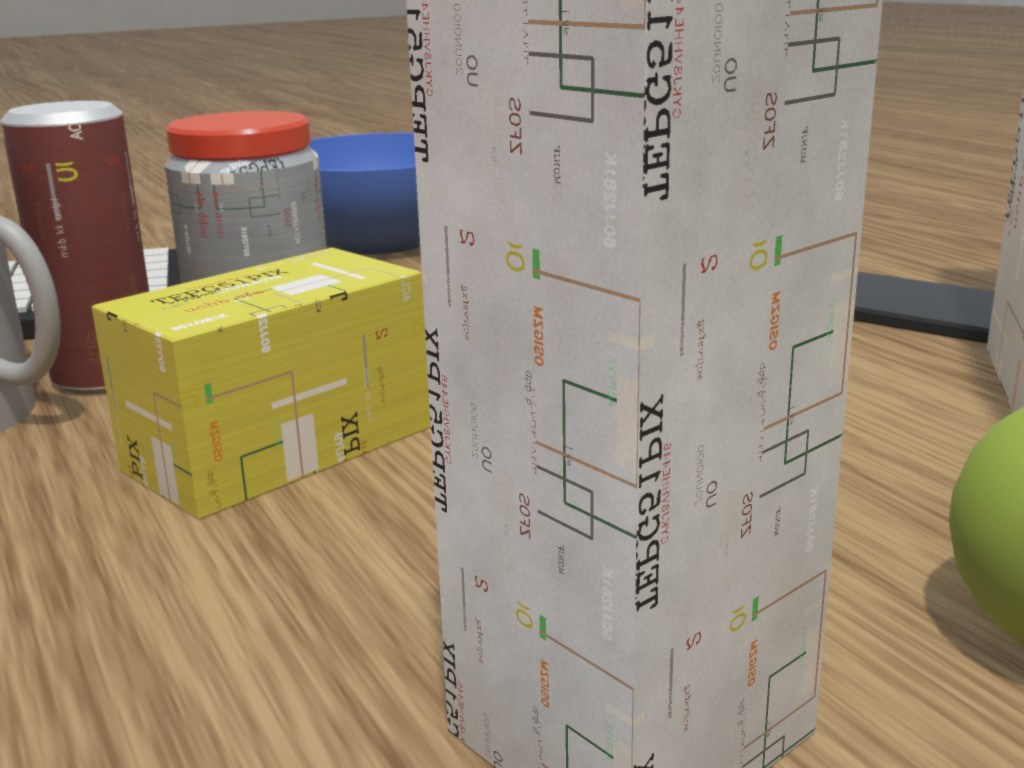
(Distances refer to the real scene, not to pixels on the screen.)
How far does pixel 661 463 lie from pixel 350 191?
1.752 ft

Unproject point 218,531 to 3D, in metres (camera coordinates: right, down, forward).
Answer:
(-0.108, 0.054, 0.408)

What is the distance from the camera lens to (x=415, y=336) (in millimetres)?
471

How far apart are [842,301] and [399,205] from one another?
0.511 metres

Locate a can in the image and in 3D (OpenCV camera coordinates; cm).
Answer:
[78, 219], at (-19.8, -7.5, 50.6)

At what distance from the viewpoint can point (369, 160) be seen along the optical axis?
0.856 m

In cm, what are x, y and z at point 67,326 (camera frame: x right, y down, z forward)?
(-21.0, -2.7, 52.3)

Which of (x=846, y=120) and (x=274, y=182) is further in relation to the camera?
(x=274, y=182)

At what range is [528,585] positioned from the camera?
253 millimetres

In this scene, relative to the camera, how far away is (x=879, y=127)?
1237 mm

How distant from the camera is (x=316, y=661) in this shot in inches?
13.07

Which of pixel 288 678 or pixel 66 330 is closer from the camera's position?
pixel 288 678

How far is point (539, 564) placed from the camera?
248mm

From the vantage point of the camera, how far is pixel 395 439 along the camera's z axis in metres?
0.478

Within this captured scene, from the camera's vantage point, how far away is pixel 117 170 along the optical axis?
20.21 inches

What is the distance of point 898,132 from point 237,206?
875 millimetres

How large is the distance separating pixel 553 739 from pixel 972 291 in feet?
1.537

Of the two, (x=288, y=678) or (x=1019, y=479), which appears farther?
(x=288, y=678)
